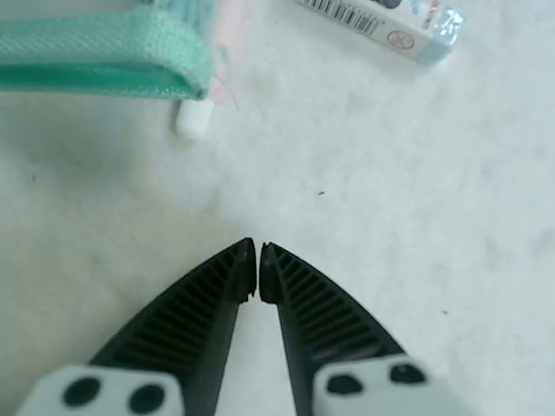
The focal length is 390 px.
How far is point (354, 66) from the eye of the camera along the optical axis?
18.6 cm

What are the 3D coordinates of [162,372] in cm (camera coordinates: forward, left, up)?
(8.3, 2.6, -3.5)

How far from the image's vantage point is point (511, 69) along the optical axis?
19.8 centimetres

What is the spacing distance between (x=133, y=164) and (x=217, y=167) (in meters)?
0.034

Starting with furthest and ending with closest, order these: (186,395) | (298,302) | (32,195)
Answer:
(32,195), (298,302), (186,395)

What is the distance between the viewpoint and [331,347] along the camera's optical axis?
8.9 centimetres

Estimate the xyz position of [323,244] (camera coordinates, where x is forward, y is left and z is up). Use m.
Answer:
(0.171, -0.017, -0.016)

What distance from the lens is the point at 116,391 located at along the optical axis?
7.1 cm

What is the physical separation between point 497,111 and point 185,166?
153 mm

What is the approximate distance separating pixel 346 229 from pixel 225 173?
0.058 meters

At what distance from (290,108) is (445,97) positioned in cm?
7.7

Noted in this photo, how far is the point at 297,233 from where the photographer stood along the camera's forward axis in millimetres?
170

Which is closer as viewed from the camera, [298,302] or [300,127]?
[298,302]

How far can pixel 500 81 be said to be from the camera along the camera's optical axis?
196 millimetres

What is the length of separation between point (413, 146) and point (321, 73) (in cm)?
5.5

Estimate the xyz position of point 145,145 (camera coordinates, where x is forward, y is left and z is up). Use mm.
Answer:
(165, 59, 27)

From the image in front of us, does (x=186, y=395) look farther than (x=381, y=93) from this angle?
No

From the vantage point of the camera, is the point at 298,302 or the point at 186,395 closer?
the point at 186,395

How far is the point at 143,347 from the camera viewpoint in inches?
3.50

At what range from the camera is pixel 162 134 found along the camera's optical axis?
0.167 meters

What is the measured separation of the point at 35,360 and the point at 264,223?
10.3cm

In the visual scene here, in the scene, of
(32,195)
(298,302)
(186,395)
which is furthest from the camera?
(32,195)

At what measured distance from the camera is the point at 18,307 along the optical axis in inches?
5.92
